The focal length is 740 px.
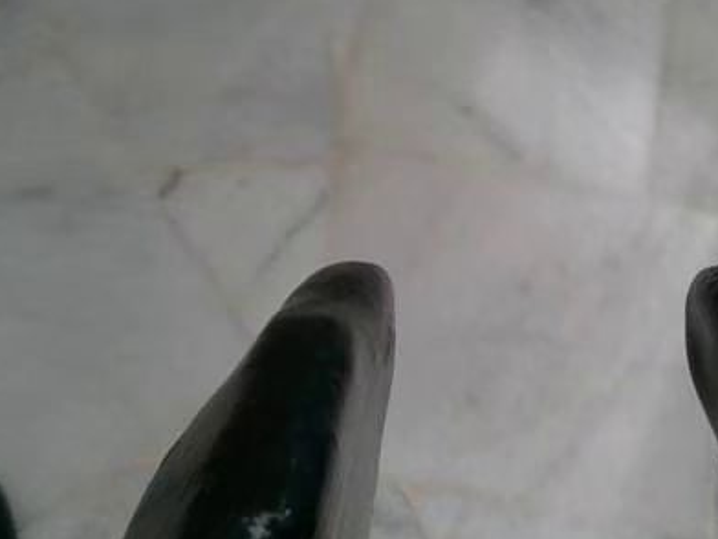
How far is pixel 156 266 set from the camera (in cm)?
71.9

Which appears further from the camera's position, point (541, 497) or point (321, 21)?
point (321, 21)

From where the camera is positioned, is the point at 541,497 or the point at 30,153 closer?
the point at 541,497

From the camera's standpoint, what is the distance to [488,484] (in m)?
0.654

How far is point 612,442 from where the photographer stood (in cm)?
66.2

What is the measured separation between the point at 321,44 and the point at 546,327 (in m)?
0.372

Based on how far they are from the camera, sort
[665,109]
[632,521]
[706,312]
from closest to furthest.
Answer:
[706,312] < [632,521] < [665,109]

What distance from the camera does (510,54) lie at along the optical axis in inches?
30.62

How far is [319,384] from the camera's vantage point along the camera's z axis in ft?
0.214

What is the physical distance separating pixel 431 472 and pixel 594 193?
0.315 m

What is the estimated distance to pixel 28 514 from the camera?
656mm

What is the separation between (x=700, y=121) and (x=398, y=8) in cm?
34.0

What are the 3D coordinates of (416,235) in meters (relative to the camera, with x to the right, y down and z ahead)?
(0.055, -0.033, 0.714)

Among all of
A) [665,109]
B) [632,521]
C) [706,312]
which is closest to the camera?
[706,312]

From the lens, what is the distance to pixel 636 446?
26.01 inches

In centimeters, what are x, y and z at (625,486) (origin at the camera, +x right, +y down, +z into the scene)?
(24.2, 19.7, 65.2)

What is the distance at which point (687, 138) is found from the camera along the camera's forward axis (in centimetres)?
74.8

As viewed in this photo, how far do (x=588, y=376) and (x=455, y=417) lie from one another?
0.432 ft

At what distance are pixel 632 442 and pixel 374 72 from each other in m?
0.445

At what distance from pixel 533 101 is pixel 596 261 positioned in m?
0.179

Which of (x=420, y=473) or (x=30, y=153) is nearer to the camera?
(x=420, y=473)

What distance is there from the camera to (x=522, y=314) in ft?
2.271

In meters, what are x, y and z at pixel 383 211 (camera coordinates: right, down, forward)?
(0.023, -0.056, 0.721)
